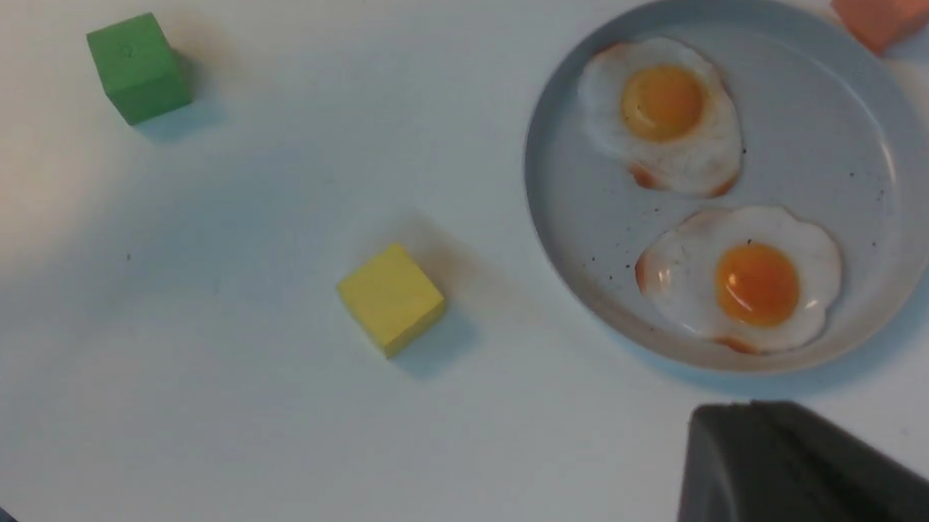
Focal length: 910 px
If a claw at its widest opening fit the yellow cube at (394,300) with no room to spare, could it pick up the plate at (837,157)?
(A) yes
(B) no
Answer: B
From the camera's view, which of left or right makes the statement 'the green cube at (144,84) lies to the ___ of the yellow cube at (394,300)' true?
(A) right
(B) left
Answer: B
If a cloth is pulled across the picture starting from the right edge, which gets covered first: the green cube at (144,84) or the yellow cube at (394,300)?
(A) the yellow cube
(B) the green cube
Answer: A
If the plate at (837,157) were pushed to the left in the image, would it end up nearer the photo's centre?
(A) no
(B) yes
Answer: B
